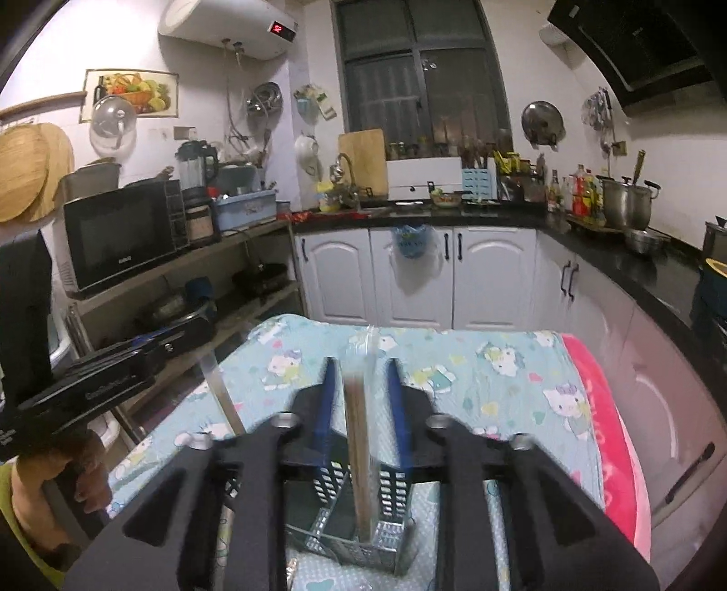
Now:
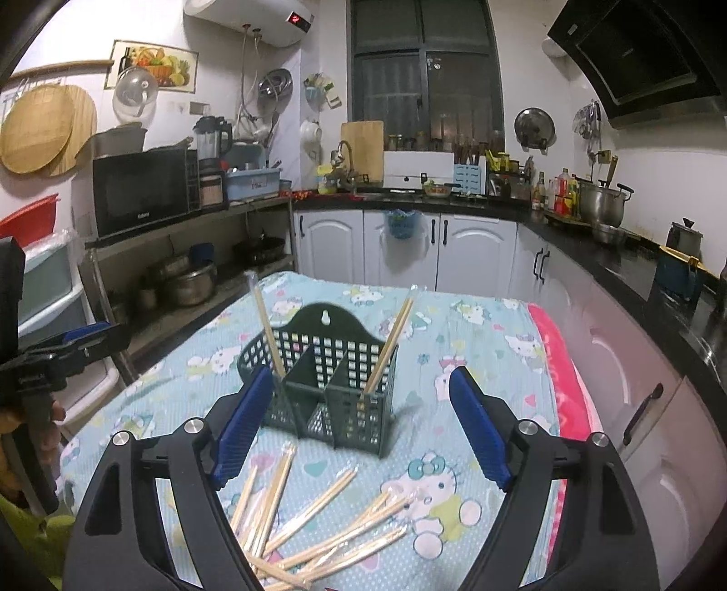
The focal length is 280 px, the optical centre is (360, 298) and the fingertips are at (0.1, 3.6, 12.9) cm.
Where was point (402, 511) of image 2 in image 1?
out of view
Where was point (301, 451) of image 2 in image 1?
[303, 568]
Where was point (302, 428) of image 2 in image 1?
[302, 546]
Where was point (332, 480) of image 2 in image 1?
out of view
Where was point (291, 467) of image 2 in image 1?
[292, 586]
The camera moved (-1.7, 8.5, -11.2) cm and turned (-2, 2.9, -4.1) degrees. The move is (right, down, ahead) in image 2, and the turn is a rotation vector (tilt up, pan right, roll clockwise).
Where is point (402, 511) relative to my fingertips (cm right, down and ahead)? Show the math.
Same point in image 1: out of view, so can't triangulate
Depth: about 22.7 cm
Right of the camera: about 4.4 cm
Down from the camera: about 22.2 cm
From the fingertips = (right, down, depth) - fingertips = (4.4, 22.2, 22.7) - (0.1, 3.6, 12.9) = (4.3, 18.6, 9.8) cm
Is that point where the fingertips would close? no
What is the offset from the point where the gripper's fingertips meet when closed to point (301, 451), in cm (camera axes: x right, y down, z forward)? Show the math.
Same point in image 1: (303, 568)
Lens distortion: too large to triangulate
Depth: about 30.4 cm
Right of the camera: about -7.3 cm
Down from the camera: about 19.0 cm
From the fingertips = (right, down, depth) - fingertips = (-7.3, 19.0, 30.4) - (0.1, 3.6, 12.9) = (-7.4, 15.4, 17.5) cm
Is that point where the fingertips would close? no
